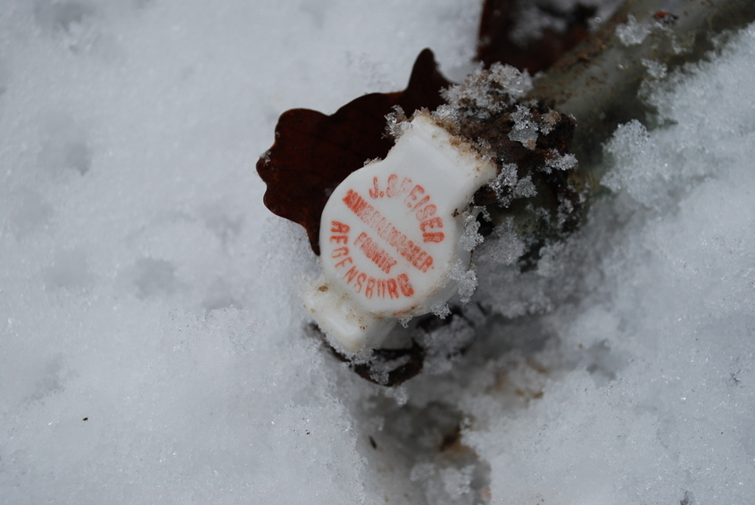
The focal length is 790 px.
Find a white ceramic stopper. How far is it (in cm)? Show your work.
Location: (394, 235)
Opposite edges: (333, 344), (452, 136)
Size in pixels = √((452 - 333)² + (344 - 136)²) = 240 px
Real size ≈ 4.0 cm
Depth = focal length · real size / size in pixels = 790 · 4.0 / 240 = 13.2 cm
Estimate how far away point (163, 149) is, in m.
0.164
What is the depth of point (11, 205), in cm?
15.9
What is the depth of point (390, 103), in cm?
14.6
